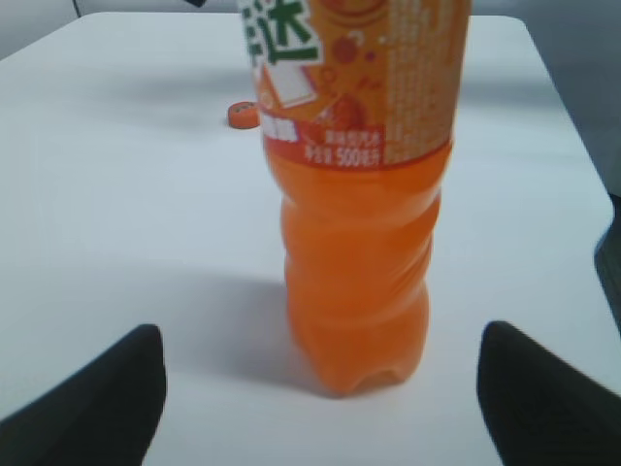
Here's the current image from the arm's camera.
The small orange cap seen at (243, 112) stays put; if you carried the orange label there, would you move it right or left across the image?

left

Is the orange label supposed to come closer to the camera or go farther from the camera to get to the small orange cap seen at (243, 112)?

farther

